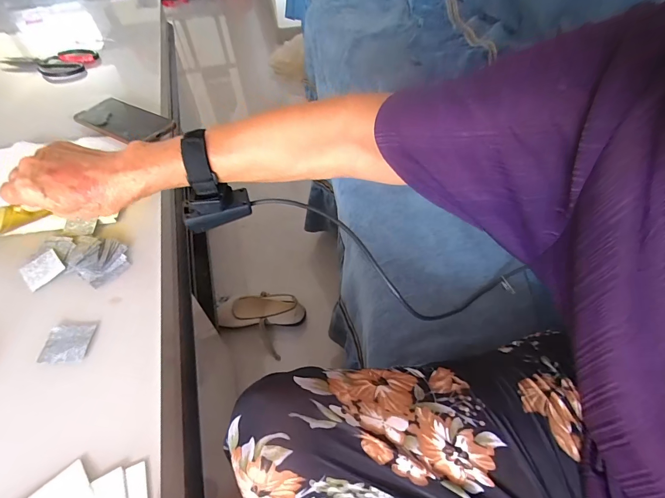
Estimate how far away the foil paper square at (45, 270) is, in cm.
39.0
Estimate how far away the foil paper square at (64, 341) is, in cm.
33.6
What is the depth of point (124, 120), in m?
0.550
